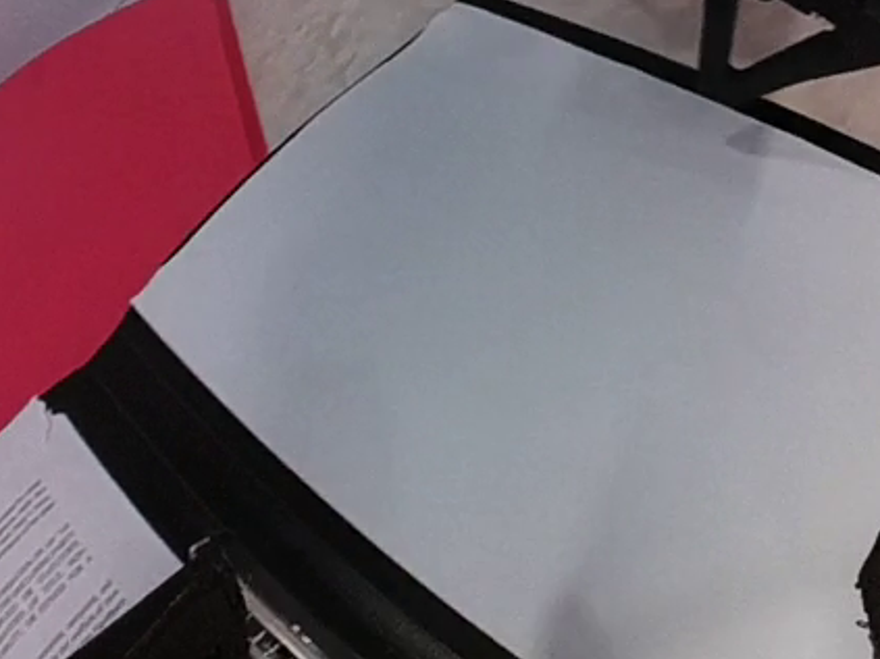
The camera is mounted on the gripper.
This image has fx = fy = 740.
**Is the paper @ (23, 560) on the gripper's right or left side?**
I'd say left.

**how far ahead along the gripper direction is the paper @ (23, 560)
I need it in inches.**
About 3.0 inches along the axis.

